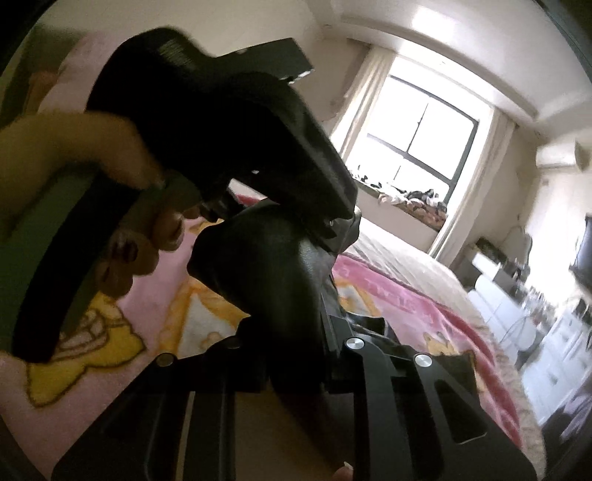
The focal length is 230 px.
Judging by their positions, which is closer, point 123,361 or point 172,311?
point 123,361

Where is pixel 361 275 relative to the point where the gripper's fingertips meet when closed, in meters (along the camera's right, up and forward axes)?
(0.187, -0.055, 0.482)

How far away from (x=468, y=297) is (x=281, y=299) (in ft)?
4.344

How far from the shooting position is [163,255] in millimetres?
341

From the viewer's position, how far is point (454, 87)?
6.517ft

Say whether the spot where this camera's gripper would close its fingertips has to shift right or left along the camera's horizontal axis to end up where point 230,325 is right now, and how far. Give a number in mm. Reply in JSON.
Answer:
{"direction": "left", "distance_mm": 82}

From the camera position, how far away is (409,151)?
2.853 metres

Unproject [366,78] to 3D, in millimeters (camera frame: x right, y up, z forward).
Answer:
(898, 2040, 2177)

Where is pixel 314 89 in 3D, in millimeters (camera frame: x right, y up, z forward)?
(277, 2079, 2565)

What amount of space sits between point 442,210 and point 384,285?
8.028 ft

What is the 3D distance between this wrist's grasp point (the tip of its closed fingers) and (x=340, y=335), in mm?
49

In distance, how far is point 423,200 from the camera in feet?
8.169

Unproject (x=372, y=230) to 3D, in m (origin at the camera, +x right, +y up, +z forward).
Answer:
(0.500, 0.079, 1.395)

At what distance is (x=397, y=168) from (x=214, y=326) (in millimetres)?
3362

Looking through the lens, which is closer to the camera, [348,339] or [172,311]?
[348,339]

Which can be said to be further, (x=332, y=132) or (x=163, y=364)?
(x=332, y=132)

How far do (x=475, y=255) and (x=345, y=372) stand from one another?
113.01 inches

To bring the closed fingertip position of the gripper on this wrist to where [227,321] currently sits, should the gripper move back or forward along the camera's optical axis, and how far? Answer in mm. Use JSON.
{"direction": "forward", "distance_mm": 143}

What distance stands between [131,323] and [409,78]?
3.769 meters

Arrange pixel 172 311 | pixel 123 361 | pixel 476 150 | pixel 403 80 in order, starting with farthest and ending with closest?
1. pixel 403 80
2. pixel 476 150
3. pixel 172 311
4. pixel 123 361

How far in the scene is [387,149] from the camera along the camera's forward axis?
2945mm

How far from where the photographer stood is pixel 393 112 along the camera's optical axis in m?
2.740

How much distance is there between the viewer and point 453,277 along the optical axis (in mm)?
1233

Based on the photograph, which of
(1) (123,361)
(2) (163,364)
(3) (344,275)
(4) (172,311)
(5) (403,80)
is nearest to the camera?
(2) (163,364)

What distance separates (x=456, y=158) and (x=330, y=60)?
2.315 meters

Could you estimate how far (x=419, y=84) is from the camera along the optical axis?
7.675ft

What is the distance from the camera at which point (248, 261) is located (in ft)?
0.296
